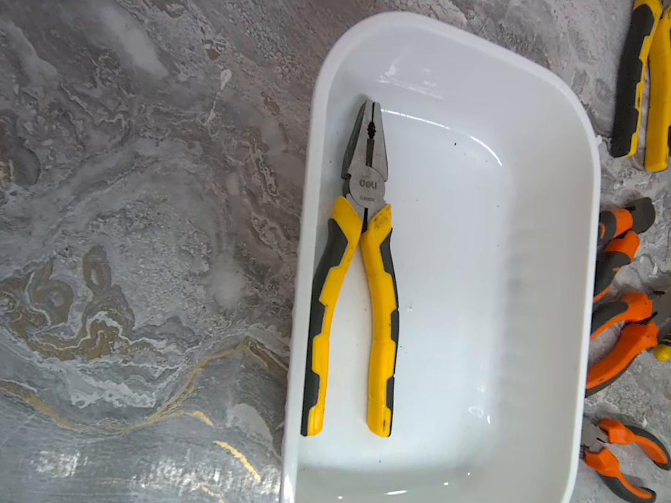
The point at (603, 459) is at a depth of 263 mm.
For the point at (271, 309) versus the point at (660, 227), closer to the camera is the point at (271, 309).
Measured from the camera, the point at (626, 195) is 304 mm away.
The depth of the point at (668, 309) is 293 mm.
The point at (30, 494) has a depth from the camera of 196 mm.
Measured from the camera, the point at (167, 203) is 219 mm away.
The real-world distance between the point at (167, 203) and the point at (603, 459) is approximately 321 mm.
